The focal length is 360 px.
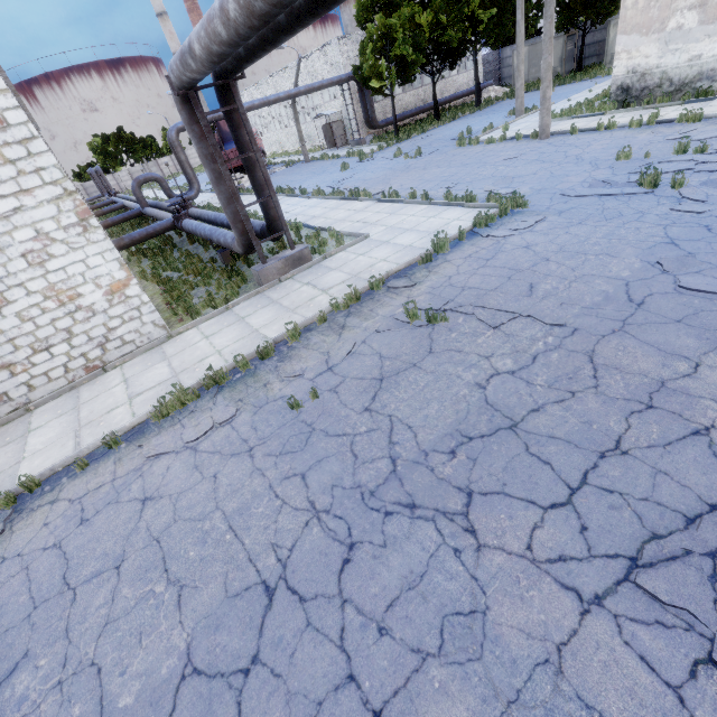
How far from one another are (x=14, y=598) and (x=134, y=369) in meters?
5.07

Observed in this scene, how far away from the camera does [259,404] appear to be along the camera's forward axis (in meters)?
6.23

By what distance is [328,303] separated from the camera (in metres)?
8.72

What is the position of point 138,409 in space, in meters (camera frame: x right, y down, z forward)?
(-4.37, 1.01, 7.11)

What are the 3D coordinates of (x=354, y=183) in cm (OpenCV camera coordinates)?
(-22, -967, 1978)

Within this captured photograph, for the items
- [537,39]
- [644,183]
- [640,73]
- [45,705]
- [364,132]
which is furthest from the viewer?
[537,39]

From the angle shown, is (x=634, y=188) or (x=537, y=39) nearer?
(x=634, y=188)

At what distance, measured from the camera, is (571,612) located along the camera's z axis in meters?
2.96

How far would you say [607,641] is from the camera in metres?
2.77

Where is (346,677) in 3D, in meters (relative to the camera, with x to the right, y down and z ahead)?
(-0.10, 2.67, 3.00)

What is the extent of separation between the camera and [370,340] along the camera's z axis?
6.96 m

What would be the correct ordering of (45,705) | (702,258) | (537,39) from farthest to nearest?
(537,39)
(702,258)
(45,705)

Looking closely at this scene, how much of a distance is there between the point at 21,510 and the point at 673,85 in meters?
25.6

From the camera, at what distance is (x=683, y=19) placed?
14328 millimetres

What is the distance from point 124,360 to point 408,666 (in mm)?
8992

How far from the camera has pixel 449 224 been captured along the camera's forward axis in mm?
10859

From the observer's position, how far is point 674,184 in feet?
28.7

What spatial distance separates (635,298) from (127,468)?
28.7ft

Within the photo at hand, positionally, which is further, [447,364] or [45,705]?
[447,364]

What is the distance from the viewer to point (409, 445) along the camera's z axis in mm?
4727

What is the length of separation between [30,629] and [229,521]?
2.35m

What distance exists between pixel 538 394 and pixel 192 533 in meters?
4.84

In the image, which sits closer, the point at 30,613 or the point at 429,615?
the point at 429,615
